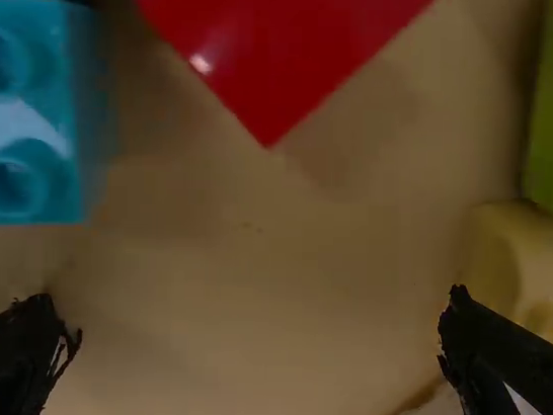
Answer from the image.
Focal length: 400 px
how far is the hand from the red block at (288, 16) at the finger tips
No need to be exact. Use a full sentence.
The red block at (288, 16) lies roughly 69 mm from the fingertips.
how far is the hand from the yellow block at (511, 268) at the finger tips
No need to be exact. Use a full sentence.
The yellow block at (511, 268) lies roughly 67 mm from the fingertips.
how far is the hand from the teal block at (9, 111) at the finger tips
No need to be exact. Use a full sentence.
The teal block at (9, 111) lies roughly 68 mm from the fingertips.
